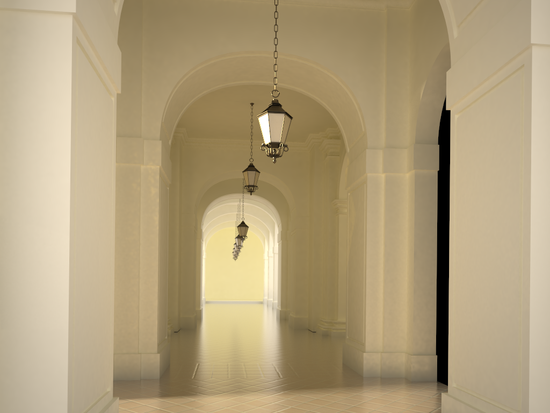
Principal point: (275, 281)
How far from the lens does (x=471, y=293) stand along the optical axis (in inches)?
186

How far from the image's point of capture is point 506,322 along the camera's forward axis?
13.6 ft

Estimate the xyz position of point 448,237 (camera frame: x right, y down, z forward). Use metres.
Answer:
(2.80, -0.71, 7.61)

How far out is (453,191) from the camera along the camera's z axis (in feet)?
16.9

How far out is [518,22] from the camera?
3959 mm

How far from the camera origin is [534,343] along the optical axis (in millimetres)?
3820

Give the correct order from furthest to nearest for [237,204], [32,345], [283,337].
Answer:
1. [237,204]
2. [283,337]
3. [32,345]

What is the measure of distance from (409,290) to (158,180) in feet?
15.4

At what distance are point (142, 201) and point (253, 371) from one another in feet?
11.7

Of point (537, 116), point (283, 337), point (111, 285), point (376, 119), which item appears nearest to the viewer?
point (537, 116)

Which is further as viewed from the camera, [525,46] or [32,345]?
[525,46]

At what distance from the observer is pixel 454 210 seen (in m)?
5.12

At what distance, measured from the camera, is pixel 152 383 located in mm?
7500

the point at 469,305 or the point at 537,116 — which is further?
the point at 469,305

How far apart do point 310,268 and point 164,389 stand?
32.4 feet

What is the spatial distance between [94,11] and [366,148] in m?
5.48

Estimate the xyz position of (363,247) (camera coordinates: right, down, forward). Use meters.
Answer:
(1.60, -0.61, 8.49)

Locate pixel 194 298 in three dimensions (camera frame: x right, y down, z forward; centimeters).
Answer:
(-290, 61, 1688)

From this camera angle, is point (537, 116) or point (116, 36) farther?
point (116, 36)

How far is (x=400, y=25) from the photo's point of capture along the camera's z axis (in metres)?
8.27

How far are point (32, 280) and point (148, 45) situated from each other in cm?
600

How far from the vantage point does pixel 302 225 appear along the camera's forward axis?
1675 centimetres

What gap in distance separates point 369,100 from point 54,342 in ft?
22.7
